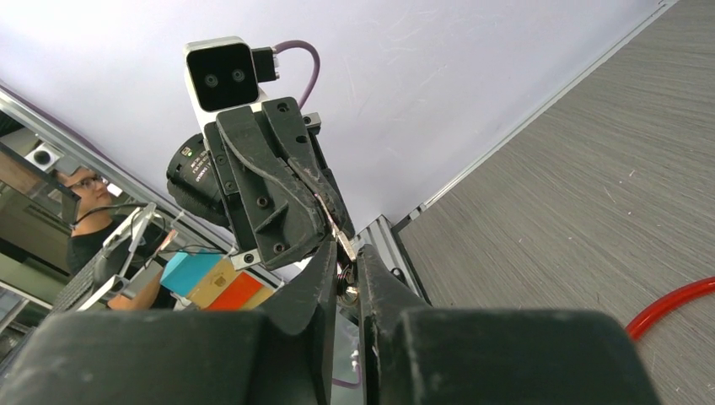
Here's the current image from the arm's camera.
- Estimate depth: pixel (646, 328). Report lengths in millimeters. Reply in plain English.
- In this image, the depth of pixel (646, 328) is roughly 362 millimeters.
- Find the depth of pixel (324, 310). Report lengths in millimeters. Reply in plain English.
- From the lens, pixel (324, 310) is about 91 millimeters away.
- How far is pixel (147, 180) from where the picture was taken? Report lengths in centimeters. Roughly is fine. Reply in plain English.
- In camera coordinates, pixel (147, 180) has a depth of 72 centimeters.
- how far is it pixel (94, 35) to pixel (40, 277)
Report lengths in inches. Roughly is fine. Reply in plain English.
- The straight-line distance between pixel (94, 35) and pixel (40, 277) is 163 inches.
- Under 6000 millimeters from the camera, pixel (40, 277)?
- Yes
